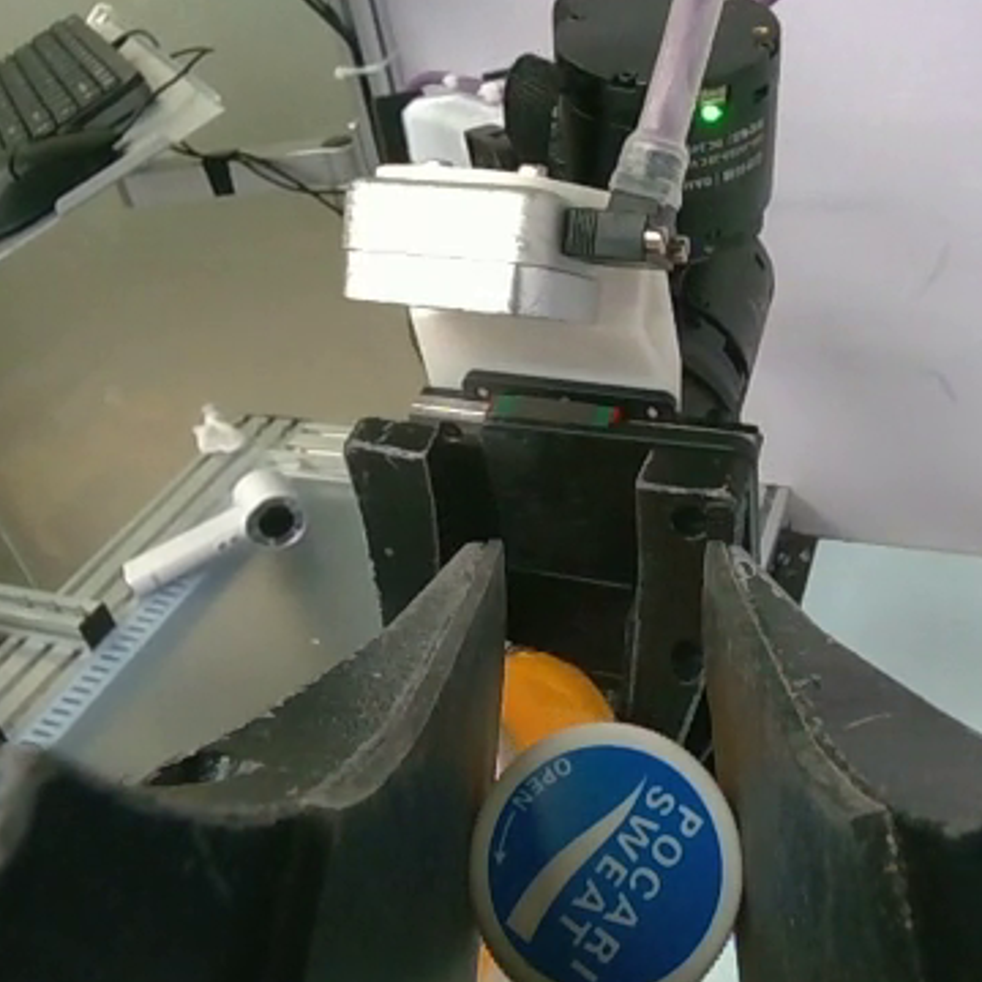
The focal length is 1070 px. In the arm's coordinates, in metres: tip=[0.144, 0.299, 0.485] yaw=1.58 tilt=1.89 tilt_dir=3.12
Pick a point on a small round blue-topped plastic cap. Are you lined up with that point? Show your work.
Small round blue-topped plastic cap: pixel (606, 855)
Going straight down, the gripper lands: below the picture
Error right in the picture ~ 0.001 m
Error up in the picture ~ -0.051 m, after correcting for the viewing angle (in raw pixels, the point is above the landing spot)
Picture right, in the arm's axes = (cos(yaw), sin(yaw)) = (cos(1.58), sin(1.58)) = (-0.009, 1.000)
Picture up, in the arm's axes = (-sin(yaw), cos(yaw)) = (-1.000, -0.009)
Move = error right * picture right + error up * picture up = 0.001 * (-0.009, 1.000) + (-0.051) * (-1.000, -0.009) = (0.051, 0.001) m
Goal = tip + move = (0.144, 0.299) + (0.051, 0.001) = (0.195, 0.300) m
Length of the move = sqrt(0.051**2 + 0.001**2) = 0.051 m
Lined up (within 0.02 m)? 0.051 >= 0.02, so no
